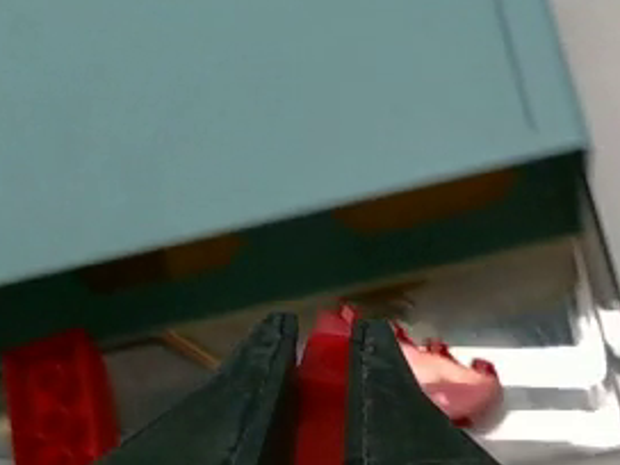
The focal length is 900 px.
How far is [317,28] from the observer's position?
11.46 inches

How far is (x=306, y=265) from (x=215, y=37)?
94mm

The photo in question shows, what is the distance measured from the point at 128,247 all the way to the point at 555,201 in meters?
0.153

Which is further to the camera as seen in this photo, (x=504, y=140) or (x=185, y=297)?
(x=185, y=297)

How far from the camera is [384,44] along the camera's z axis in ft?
0.925

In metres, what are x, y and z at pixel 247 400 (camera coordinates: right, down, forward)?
(-0.007, 0.019, 0.105)

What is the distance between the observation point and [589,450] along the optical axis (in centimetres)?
44.1

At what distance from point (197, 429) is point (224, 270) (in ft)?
0.847

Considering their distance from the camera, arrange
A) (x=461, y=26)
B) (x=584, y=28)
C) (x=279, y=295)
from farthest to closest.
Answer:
(x=584, y=28)
(x=279, y=295)
(x=461, y=26)

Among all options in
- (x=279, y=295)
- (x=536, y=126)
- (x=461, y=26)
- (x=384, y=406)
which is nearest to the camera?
(x=384, y=406)

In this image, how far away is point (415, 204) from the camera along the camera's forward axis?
34.0 centimetres

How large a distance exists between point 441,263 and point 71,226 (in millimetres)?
132

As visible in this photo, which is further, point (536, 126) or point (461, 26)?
point (461, 26)

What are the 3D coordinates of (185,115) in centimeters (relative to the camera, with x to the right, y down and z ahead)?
(-4.0, -3.8, 29.3)

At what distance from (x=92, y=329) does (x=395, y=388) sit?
270 millimetres

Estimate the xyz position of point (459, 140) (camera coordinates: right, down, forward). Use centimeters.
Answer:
(4.4, -2.7, 26.2)

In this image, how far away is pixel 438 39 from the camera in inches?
10.91

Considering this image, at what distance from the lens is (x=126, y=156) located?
292 mm

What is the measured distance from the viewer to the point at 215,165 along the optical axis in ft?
0.926

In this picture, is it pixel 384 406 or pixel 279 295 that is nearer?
pixel 384 406

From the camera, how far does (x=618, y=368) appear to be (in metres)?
0.451

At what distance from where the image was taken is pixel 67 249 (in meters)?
0.285
